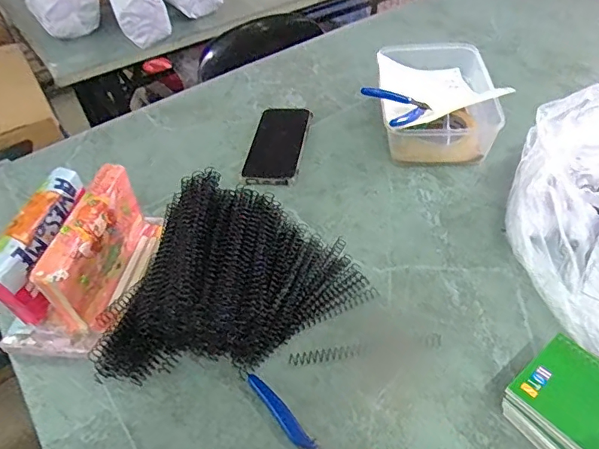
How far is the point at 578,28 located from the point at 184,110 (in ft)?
2.614

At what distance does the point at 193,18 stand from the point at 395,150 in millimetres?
1025

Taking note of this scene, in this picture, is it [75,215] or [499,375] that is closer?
[499,375]

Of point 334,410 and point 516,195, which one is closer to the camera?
point 334,410

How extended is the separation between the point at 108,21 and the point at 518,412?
1.546 meters

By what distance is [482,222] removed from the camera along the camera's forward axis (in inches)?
23.17

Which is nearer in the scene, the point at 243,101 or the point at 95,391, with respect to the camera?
the point at 95,391

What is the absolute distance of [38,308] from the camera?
1.670ft

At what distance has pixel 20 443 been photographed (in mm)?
1408

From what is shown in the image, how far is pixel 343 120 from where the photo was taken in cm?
76.7

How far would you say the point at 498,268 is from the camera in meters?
0.535

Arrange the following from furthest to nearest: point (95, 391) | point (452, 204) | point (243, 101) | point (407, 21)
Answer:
1. point (407, 21)
2. point (243, 101)
3. point (452, 204)
4. point (95, 391)

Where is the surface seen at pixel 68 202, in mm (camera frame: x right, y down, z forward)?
(-249, -24, 544)

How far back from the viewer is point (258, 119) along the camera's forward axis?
80.2 cm

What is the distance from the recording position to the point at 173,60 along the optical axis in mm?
1483

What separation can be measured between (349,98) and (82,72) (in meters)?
0.861

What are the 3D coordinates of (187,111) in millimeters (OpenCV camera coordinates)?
(-190, -195, 848)

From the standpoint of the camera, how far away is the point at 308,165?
694 millimetres

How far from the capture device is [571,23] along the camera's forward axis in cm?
95.7

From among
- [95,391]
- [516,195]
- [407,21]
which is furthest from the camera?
[407,21]

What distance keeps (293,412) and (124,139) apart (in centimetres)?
55.9

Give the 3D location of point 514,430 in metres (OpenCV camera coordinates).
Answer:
(0.192, 0.184, 0.410)

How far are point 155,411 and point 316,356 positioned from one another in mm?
162
